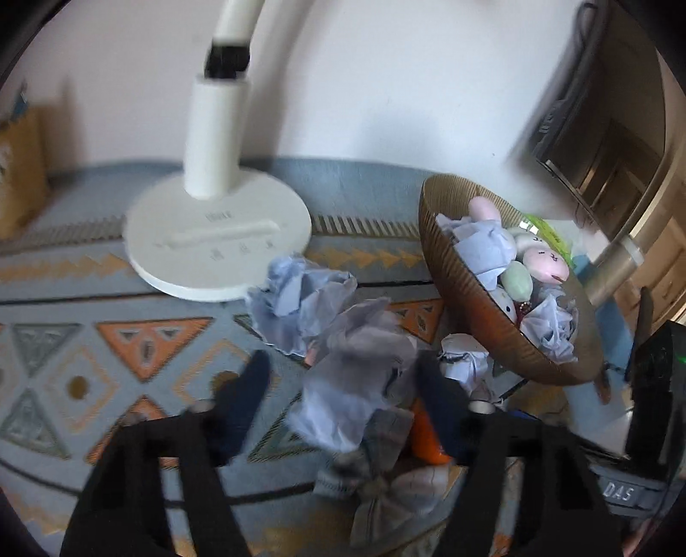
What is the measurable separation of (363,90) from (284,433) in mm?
320

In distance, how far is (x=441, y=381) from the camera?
89 millimetres

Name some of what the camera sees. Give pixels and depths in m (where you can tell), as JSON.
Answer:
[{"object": "dark monitor", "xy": [600, 142]}, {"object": "brown woven basket", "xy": [463, 274], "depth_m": 0.156}, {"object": "checked cloth bow", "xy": [386, 489], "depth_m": 0.100}]

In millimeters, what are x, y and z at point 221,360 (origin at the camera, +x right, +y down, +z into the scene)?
(-69, 43, 139)

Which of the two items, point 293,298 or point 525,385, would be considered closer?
point 293,298

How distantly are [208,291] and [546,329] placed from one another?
25.6cm

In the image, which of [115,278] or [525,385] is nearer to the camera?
[115,278]

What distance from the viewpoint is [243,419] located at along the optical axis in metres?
0.08

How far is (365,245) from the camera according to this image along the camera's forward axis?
24.9 centimetres

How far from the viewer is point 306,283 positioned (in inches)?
5.43

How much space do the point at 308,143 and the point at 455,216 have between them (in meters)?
0.19

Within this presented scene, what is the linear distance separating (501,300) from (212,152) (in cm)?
26.4

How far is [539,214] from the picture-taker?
50.4 cm

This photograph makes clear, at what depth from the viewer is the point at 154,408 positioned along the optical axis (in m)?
0.10

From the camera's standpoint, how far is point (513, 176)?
15.34 inches

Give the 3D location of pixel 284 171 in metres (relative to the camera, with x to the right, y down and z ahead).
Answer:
(-0.063, -0.129, 0.272)

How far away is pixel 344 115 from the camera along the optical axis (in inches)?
10.01

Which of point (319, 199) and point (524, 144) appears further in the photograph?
point (524, 144)
